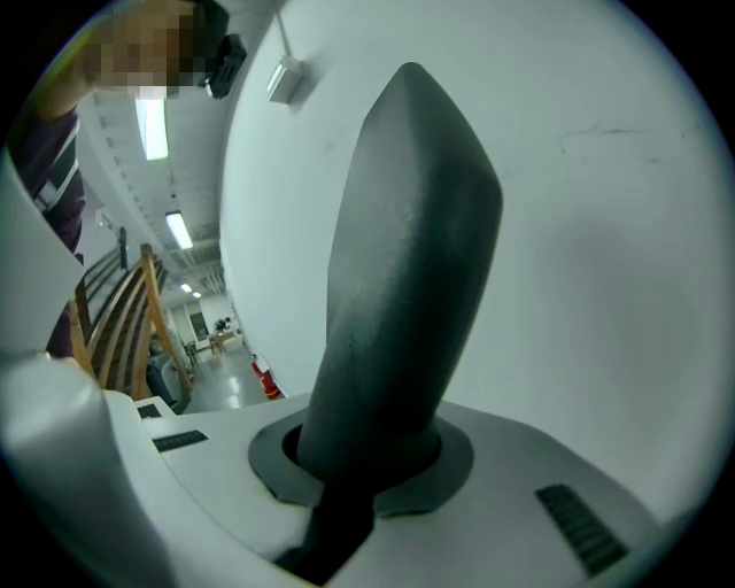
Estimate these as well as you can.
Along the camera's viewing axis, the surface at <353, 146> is 18.0 centimetres out.
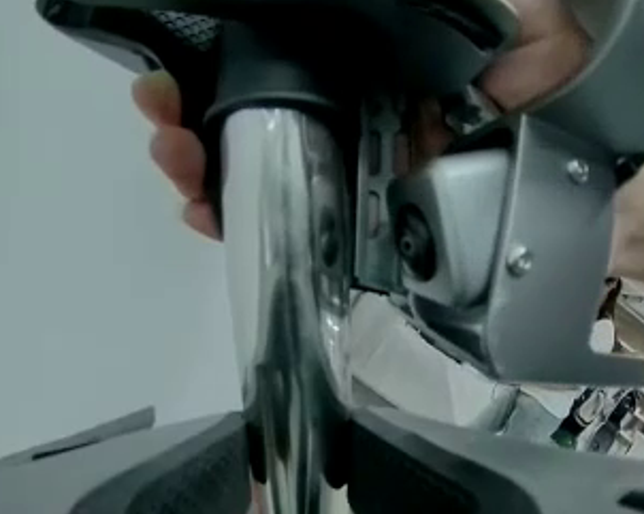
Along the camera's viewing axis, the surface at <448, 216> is 7.6 centimetres out.
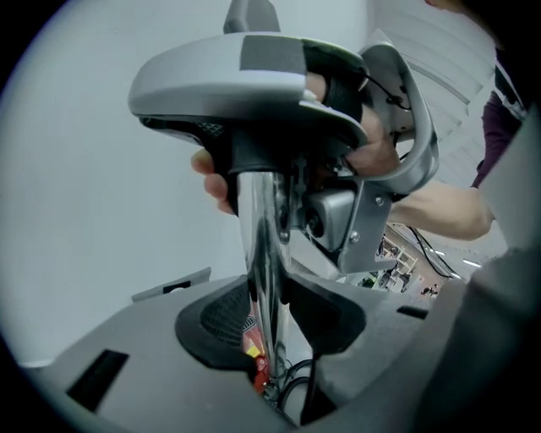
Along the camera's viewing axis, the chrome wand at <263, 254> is 7.6 centimetres out.
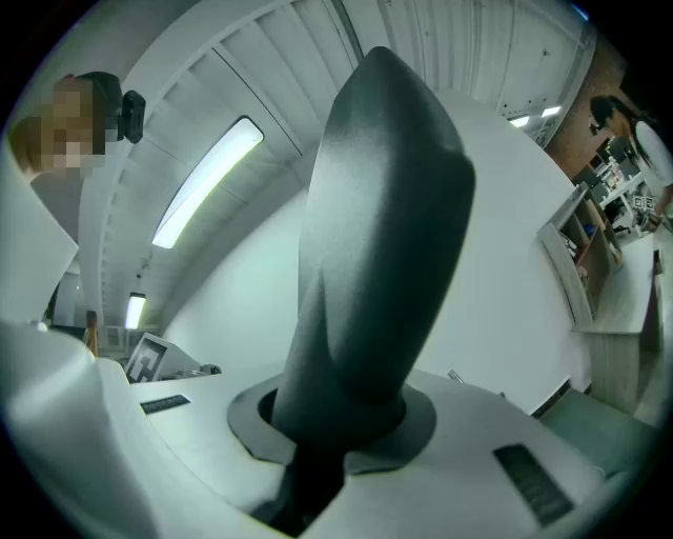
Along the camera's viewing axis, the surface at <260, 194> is 136.9 centimetres out.
